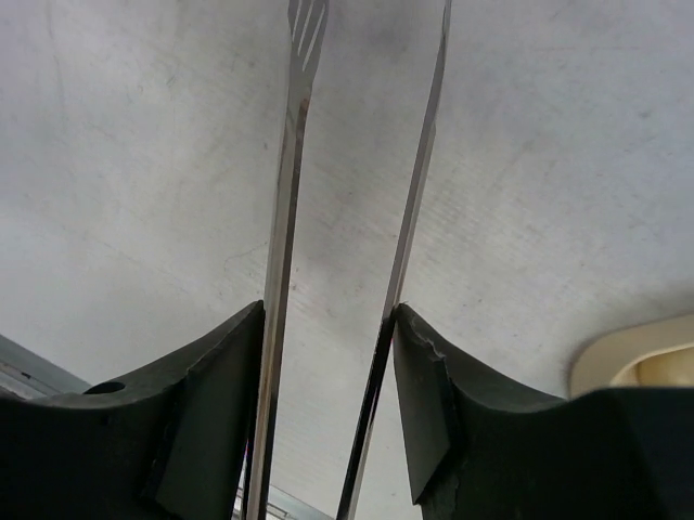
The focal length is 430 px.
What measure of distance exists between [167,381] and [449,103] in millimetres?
232

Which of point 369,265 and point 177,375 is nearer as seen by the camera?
point 177,375

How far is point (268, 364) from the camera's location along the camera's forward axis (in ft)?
0.936

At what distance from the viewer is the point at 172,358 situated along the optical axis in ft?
0.311

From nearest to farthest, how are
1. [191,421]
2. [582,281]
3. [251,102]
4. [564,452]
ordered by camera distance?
[564,452], [191,421], [251,102], [582,281]

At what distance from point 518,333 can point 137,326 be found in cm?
25.4

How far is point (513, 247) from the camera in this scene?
0.889 ft

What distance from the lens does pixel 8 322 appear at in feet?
0.922

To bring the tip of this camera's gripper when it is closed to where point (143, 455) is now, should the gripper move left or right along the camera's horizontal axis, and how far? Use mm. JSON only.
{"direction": "left", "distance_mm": 23}

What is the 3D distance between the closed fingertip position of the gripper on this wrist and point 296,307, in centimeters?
13.2

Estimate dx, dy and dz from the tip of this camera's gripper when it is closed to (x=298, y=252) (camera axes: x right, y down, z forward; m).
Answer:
(-0.025, -0.025, 0.122)

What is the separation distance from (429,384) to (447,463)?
0.018 meters

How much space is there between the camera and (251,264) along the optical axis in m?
0.273

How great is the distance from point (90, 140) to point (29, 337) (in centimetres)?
14.0

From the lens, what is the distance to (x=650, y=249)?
0.271 metres

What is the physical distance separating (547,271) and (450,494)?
9.12 inches

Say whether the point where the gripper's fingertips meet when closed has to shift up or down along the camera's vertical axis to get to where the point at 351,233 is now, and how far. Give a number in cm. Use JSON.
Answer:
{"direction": "up", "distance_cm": 3.7}

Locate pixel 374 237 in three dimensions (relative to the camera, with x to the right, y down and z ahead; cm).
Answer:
(1.7, -1.8, 26.9)

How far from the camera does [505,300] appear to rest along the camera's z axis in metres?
0.278

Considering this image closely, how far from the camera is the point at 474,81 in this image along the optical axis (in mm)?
251

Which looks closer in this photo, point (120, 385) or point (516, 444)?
point (516, 444)

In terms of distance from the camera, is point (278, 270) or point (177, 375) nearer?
point (177, 375)

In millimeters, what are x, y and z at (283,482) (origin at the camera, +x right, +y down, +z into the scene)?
(-46, 156, 304)

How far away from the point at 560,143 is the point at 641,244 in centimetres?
8.6

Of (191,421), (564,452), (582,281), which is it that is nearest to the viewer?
(564,452)

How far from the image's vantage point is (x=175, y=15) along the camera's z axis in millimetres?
244

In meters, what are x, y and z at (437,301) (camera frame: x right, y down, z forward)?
(0.059, 0.023, 0.278)
